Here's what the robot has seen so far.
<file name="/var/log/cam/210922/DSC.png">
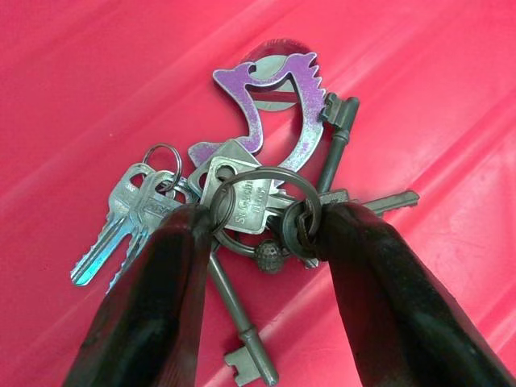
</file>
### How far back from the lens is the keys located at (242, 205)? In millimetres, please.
116mm

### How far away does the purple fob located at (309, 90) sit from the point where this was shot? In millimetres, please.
121mm

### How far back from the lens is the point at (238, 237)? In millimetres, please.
113mm

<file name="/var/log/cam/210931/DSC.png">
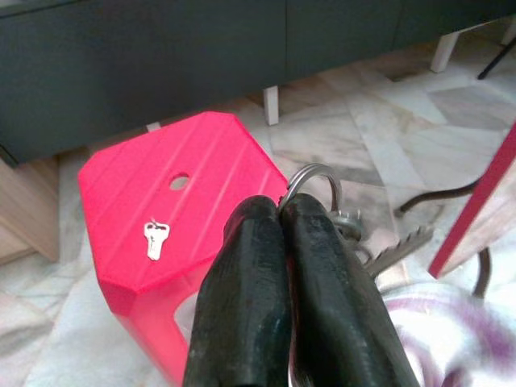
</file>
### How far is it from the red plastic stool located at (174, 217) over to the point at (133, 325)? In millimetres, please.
131mm

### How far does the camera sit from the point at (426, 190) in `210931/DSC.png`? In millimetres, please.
931mm

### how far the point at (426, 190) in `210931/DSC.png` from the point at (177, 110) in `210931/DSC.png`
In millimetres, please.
739mm

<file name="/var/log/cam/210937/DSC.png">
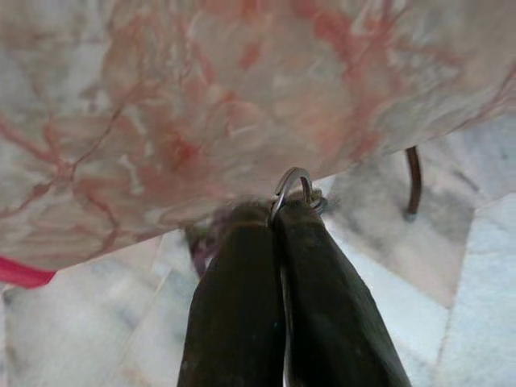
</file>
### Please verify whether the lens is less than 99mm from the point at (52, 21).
nope

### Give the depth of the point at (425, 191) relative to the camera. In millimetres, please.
760mm

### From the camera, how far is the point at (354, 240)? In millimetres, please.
722mm

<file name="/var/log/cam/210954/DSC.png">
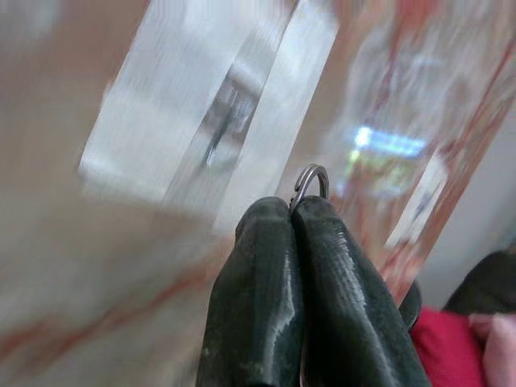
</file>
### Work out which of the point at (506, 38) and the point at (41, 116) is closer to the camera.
the point at (41, 116)

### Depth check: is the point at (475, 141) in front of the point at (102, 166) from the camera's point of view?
nope

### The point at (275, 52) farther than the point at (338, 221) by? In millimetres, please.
56mm

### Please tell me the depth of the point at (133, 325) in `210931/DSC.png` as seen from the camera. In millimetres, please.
374mm

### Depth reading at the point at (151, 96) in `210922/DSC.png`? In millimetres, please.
124mm

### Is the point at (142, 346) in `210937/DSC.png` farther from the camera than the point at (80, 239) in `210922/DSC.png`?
yep

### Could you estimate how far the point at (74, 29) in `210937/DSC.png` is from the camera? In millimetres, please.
211mm

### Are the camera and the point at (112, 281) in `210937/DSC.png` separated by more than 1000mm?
nope

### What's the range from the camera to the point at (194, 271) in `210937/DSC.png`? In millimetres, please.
723mm

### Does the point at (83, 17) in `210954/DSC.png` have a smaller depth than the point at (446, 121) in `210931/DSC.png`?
yep

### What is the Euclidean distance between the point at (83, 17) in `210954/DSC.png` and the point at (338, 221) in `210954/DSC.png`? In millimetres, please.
83mm

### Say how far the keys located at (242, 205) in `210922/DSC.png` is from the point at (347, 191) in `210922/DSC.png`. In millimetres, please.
37mm

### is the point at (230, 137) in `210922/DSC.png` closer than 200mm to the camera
yep

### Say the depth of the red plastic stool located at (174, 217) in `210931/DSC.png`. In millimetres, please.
396mm

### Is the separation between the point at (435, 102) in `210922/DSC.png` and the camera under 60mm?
nope

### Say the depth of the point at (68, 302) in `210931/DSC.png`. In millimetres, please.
815mm

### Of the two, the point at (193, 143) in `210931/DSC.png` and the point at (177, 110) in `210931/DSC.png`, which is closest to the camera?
the point at (193, 143) in `210931/DSC.png`

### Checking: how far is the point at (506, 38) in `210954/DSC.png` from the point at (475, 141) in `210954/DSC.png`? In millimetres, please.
131mm

